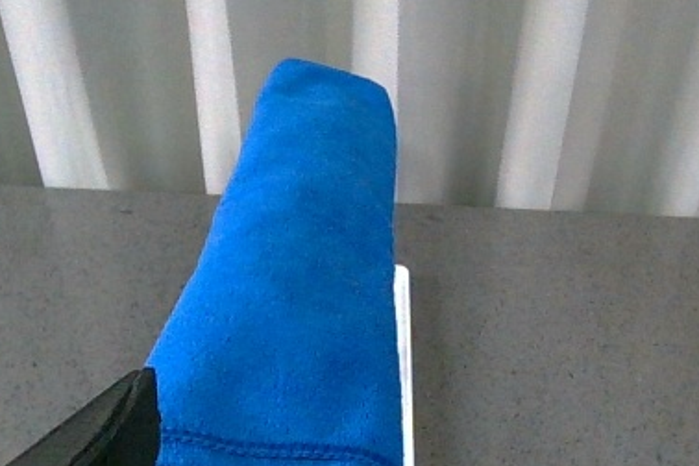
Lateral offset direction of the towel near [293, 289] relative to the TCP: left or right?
left
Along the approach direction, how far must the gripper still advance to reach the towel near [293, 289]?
roughly 19.6 centimeters
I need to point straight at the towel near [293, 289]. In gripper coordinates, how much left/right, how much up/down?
left by 5.0 centimeters and down by 11.1 centimeters
